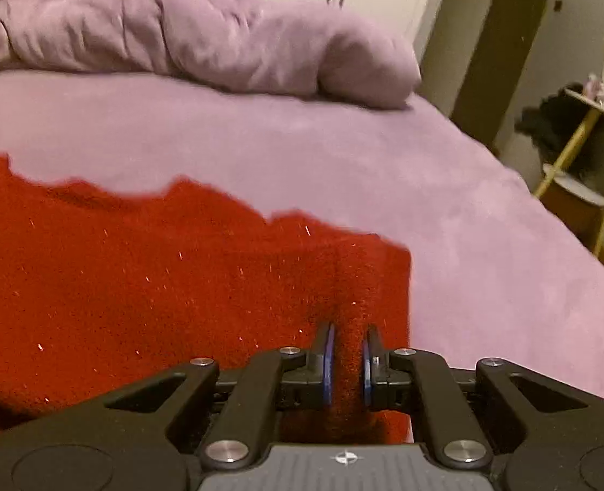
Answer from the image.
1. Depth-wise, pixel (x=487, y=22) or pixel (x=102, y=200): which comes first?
pixel (x=102, y=200)
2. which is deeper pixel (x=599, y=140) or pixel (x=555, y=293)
pixel (x=599, y=140)
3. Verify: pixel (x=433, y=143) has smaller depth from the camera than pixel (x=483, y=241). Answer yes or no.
no
